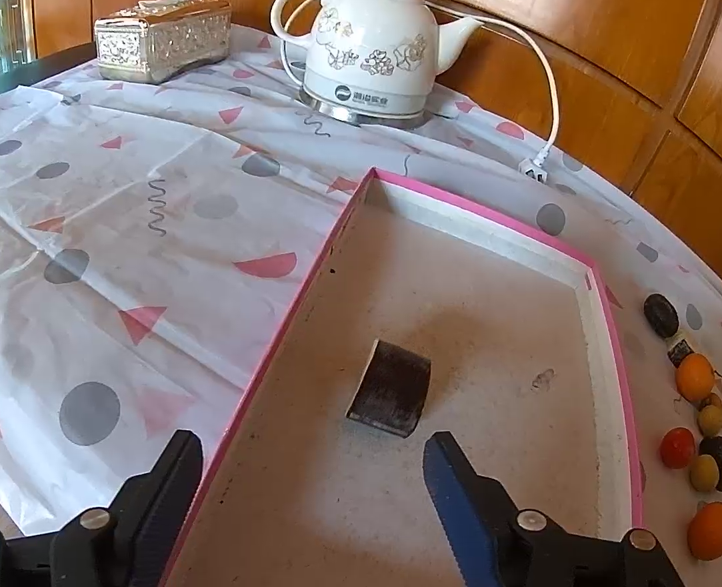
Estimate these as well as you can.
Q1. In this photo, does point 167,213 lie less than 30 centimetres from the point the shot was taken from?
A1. yep

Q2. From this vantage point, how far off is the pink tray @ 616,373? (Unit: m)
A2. 0.212

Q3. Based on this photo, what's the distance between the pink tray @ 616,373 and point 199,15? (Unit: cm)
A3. 60.2

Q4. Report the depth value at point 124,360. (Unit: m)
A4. 0.170

